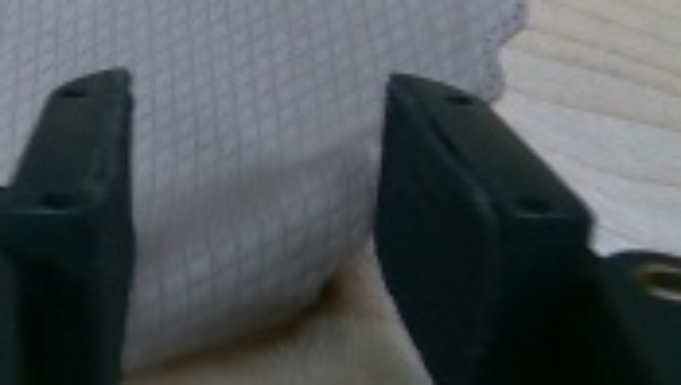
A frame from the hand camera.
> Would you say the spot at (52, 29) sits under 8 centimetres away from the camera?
No.
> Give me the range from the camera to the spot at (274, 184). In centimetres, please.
~10.7 centimetres.
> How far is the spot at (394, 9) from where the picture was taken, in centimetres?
~12.5 centimetres.
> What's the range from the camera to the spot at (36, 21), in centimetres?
~12.7 centimetres.
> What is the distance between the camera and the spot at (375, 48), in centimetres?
~12.1 centimetres.
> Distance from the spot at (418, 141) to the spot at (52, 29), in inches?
~2.7 inches.
